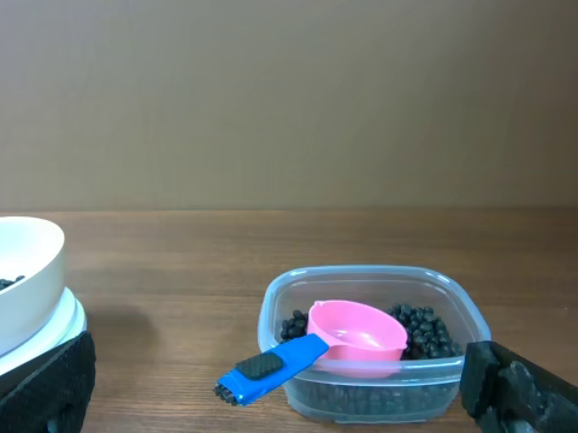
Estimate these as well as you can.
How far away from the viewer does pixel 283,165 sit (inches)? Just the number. 24.1
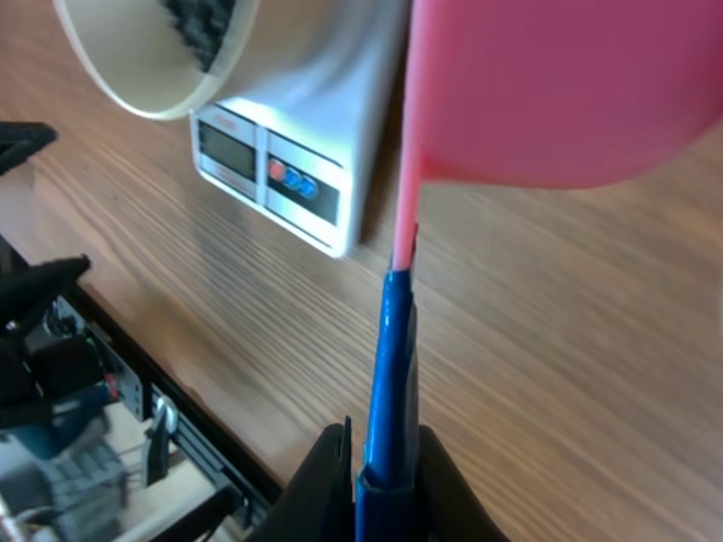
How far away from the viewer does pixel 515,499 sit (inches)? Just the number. 11.2
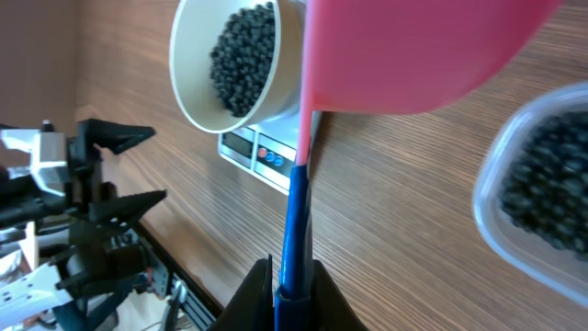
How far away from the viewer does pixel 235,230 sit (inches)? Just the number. 18.2
